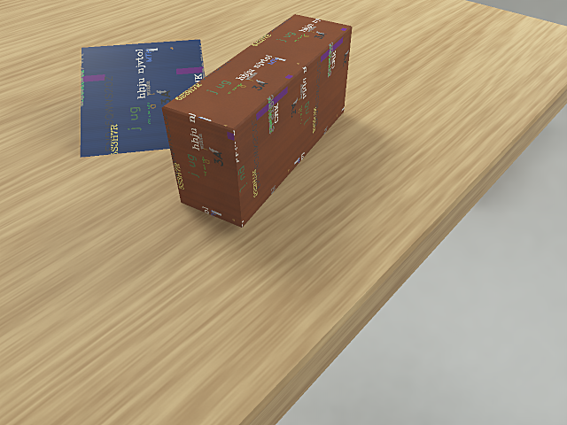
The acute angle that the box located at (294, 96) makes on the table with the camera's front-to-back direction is 29°.
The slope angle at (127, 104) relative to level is 24°.
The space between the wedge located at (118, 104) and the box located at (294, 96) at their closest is 2 cm.
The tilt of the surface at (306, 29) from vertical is 90°.
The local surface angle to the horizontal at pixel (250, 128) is 90°.
